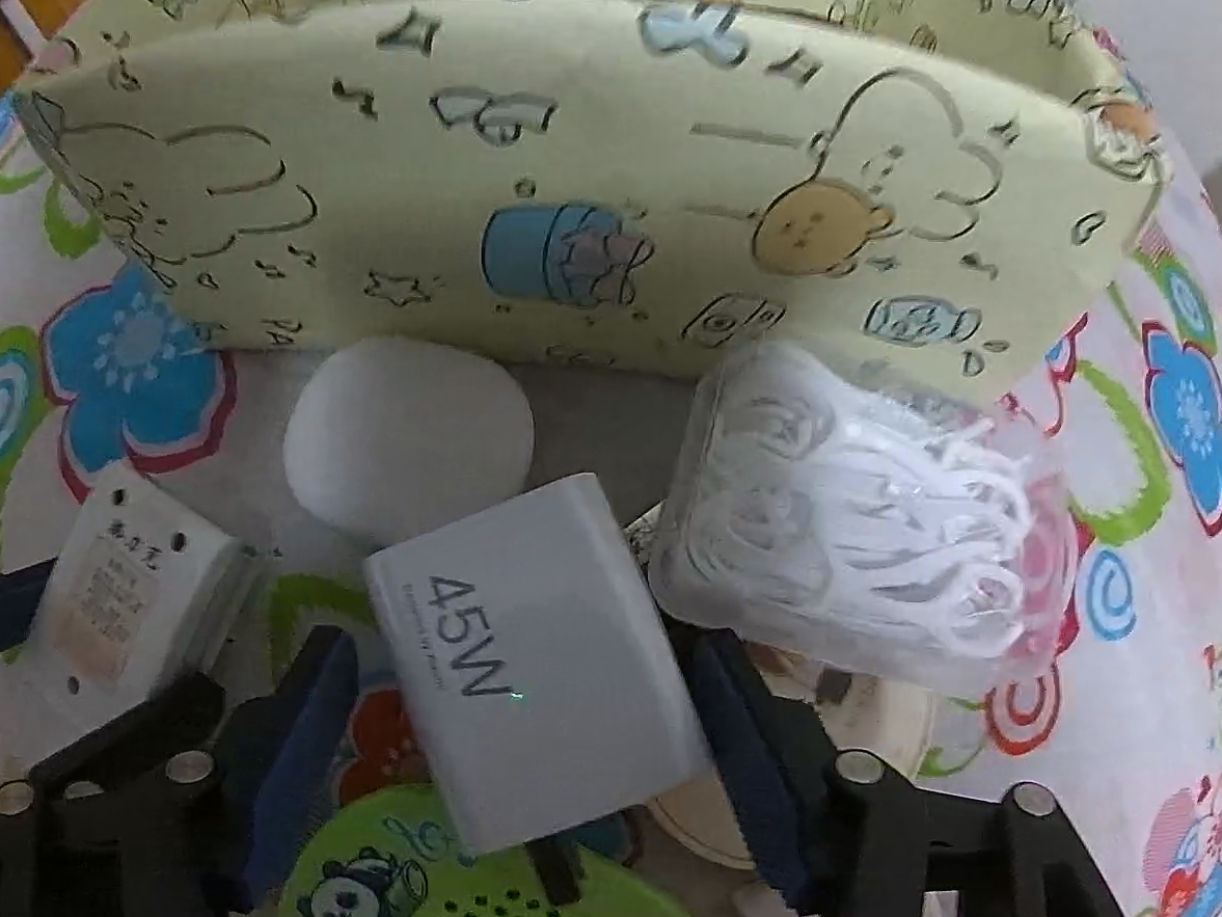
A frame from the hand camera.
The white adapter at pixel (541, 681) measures 4.4 centimeters across.
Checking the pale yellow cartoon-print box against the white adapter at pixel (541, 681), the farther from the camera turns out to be the white adapter.
